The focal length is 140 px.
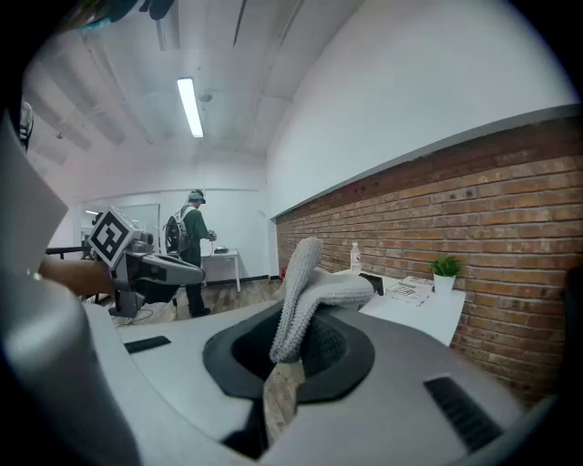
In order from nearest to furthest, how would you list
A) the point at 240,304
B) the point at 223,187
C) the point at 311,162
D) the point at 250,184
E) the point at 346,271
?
the point at 346,271 → the point at 311,162 → the point at 240,304 → the point at 223,187 → the point at 250,184

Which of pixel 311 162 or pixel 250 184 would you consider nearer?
pixel 311 162

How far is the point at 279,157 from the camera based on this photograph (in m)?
2.287

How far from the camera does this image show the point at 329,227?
1.362 m

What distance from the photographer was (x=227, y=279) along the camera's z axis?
2785mm

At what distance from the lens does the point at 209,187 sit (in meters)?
2.726

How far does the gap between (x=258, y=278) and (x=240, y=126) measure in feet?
10.917

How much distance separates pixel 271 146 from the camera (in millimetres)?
2806

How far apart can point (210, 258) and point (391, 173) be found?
126.06 inches

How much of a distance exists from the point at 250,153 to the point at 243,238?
211.8 cm

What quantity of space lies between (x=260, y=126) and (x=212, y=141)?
117.8 cm

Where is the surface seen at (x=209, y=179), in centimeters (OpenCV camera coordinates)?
(-188.8, -118.4, 272.1)

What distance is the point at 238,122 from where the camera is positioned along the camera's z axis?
208.4cm

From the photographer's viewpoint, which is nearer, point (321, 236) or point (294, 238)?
point (321, 236)

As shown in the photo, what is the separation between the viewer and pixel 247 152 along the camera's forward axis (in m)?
3.036

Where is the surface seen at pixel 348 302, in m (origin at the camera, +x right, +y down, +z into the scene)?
(0.036, 0.046, 0.080)

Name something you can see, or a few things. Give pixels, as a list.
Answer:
- person (191,236)

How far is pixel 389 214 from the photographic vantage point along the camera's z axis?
2.516 feet
